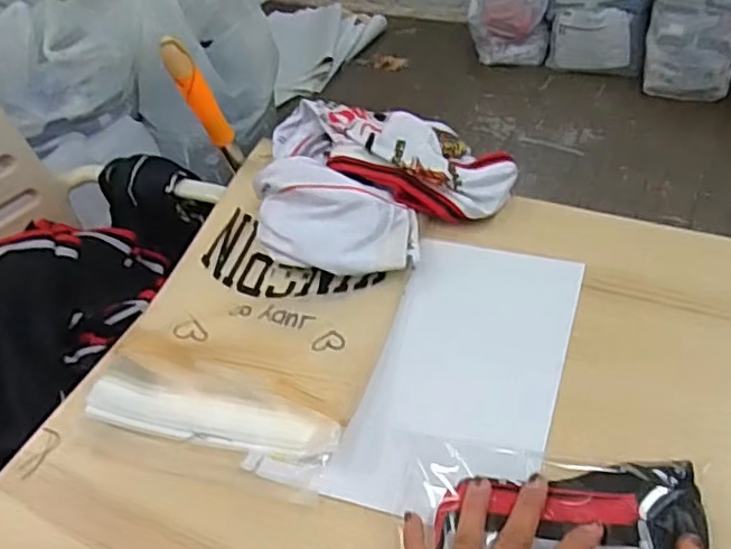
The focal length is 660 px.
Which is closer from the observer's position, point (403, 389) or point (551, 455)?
point (551, 455)

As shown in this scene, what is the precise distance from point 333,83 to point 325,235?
211.4cm

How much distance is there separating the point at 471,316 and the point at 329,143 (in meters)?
0.260

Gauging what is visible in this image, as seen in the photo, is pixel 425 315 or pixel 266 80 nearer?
pixel 425 315

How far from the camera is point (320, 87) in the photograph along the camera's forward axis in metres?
2.595

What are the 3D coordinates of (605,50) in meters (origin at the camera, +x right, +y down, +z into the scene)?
(0.846, -0.781, 2.367)

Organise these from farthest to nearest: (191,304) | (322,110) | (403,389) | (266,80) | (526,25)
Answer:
(526,25) > (266,80) > (322,110) > (191,304) > (403,389)

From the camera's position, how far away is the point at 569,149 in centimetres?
212.0

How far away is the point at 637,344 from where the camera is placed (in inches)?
20.88

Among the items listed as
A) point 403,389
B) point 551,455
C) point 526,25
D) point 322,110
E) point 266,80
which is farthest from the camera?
point 526,25

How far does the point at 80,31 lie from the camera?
5.671 ft

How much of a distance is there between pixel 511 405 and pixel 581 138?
1836 mm

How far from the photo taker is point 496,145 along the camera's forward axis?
6.949ft

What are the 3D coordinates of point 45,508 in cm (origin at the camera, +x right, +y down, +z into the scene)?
(-24.3, 17.8, 50.3)

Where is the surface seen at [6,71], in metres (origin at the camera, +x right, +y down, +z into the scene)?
(-0.817, -0.460, 1.566)

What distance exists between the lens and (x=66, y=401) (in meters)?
0.573

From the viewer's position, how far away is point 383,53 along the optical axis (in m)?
2.760

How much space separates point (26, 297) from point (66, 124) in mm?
1163

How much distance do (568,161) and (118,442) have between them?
180.2 centimetres

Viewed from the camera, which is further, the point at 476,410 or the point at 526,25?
the point at 526,25

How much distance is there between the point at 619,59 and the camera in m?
2.376

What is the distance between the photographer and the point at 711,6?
2.063 m

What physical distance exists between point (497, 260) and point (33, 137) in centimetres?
141.3
